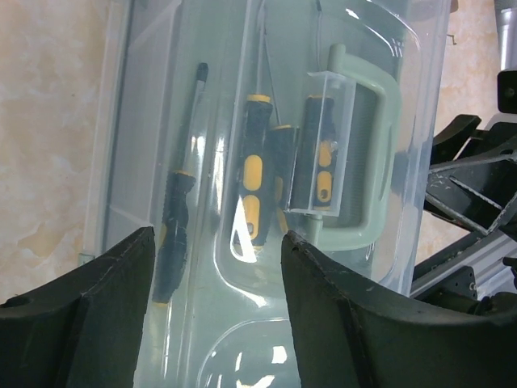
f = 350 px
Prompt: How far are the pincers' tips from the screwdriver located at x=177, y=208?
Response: 6.6 centimeters

